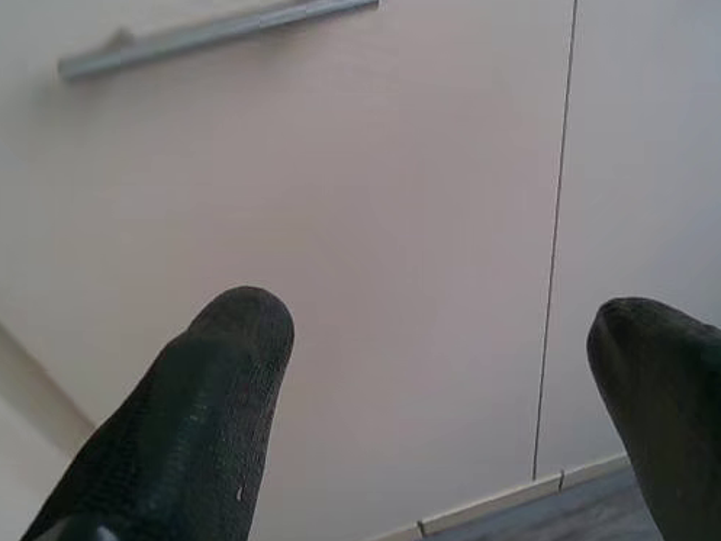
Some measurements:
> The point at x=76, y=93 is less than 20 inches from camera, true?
Yes
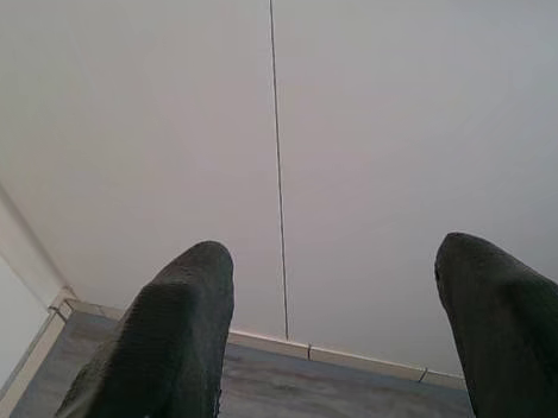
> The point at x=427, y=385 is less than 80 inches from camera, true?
Yes
